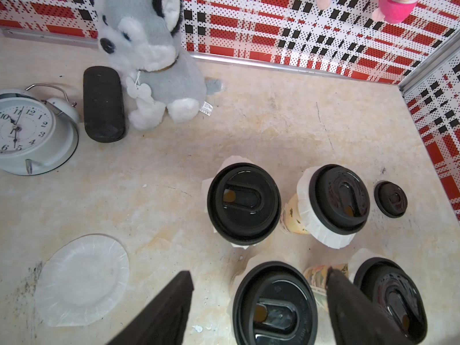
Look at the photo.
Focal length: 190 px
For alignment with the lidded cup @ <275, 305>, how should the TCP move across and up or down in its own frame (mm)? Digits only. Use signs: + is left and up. [-17, -104]
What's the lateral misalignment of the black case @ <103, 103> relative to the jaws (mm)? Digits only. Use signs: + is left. 293
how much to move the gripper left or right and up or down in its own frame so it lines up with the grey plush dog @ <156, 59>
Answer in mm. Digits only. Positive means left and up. [155, 96]
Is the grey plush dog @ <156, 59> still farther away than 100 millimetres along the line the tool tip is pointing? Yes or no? yes
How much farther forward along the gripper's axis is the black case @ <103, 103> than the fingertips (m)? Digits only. 0.319
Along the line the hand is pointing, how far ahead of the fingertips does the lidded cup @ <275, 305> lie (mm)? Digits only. 49
